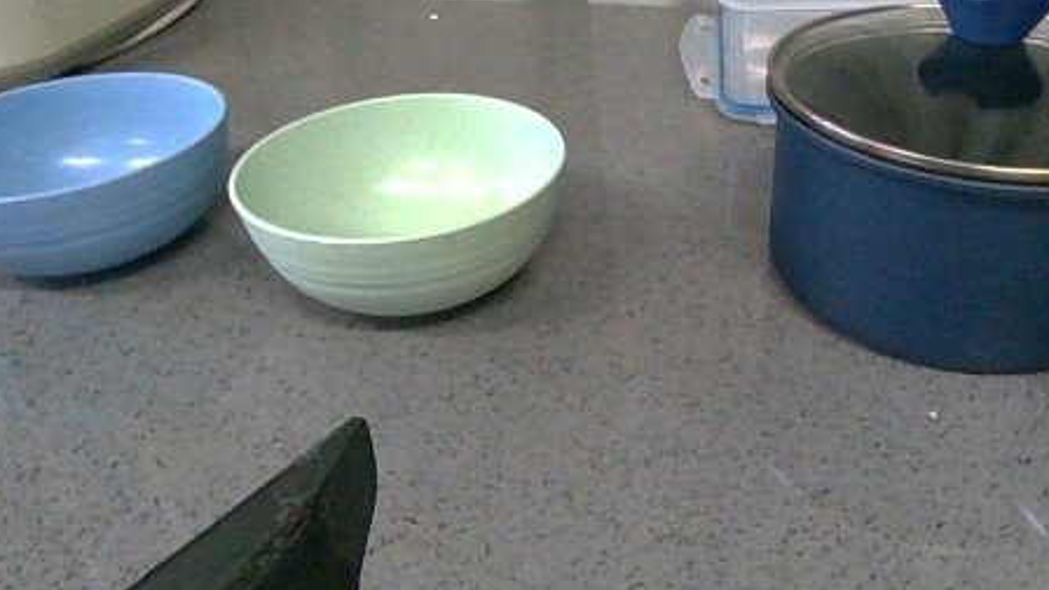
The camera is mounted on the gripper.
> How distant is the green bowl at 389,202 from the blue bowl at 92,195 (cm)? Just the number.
11.8
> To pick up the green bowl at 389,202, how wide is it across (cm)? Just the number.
12.2
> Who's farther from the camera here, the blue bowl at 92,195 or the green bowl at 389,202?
green bowl
